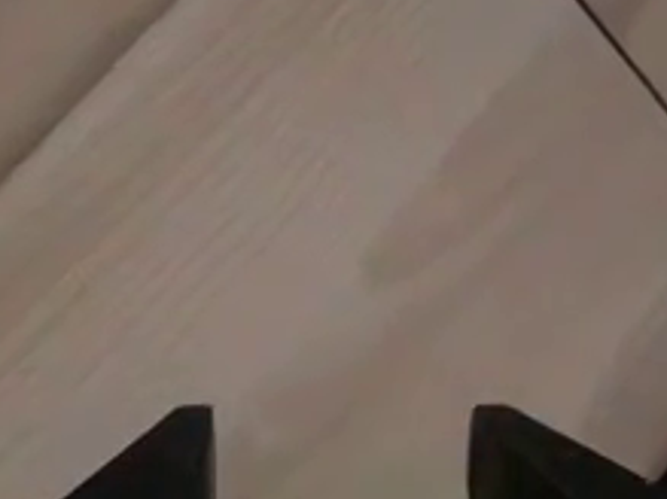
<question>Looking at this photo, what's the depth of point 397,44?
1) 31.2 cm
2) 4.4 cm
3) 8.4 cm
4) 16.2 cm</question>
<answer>1) 31.2 cm</answer>
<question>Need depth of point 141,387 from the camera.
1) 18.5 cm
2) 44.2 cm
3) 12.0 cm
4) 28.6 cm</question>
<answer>4) 28.6 cm</answer>
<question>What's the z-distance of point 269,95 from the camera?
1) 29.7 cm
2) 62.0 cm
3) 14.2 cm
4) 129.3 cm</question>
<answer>1) 29.7 cm</answer>
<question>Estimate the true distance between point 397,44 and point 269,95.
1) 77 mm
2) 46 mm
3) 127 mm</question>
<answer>2) 46 mm</answer>
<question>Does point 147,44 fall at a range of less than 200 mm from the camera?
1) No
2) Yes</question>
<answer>1) No</answer>
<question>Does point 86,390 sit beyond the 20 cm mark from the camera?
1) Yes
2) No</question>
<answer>1) Yes</answer>
